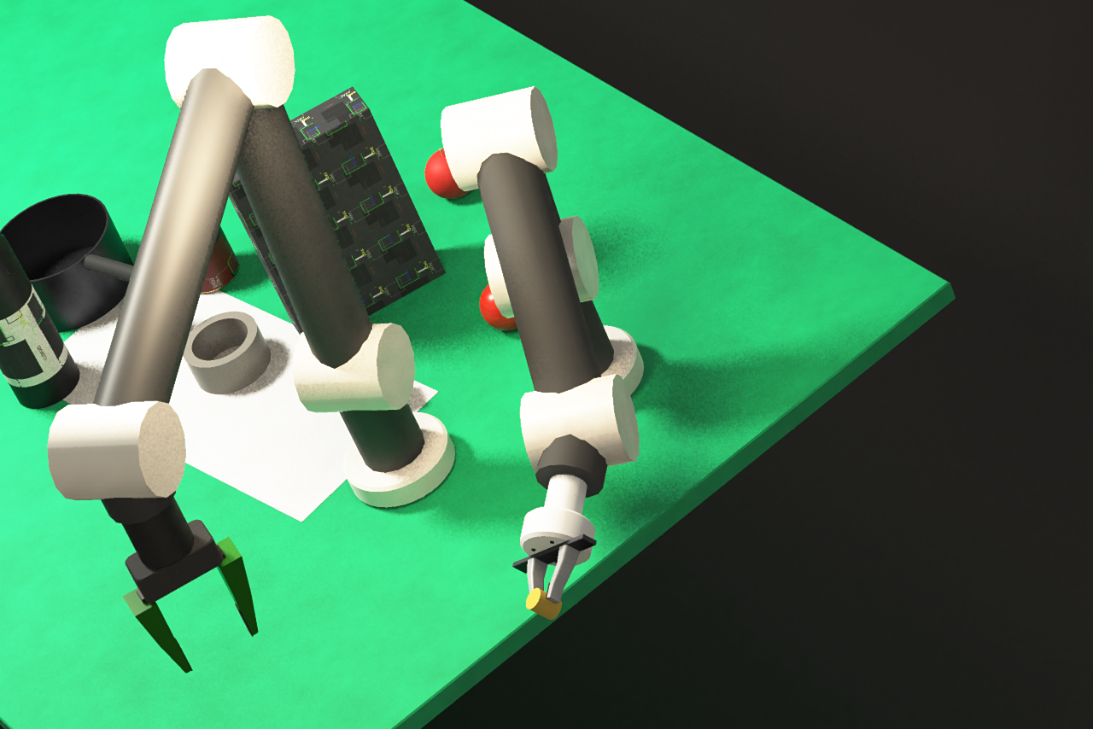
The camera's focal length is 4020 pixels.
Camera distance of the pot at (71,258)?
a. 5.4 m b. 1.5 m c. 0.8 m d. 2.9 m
a. 5.4 m

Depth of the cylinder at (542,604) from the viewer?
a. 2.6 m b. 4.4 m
b. 4.4 m

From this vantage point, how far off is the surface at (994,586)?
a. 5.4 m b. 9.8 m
a. 5.4 m

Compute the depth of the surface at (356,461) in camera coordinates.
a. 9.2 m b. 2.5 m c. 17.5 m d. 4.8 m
d. 4.8 m

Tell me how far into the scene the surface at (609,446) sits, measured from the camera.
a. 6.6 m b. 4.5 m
b. 4.5 m

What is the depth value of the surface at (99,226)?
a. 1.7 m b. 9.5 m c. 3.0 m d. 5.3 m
d. 5.3 m

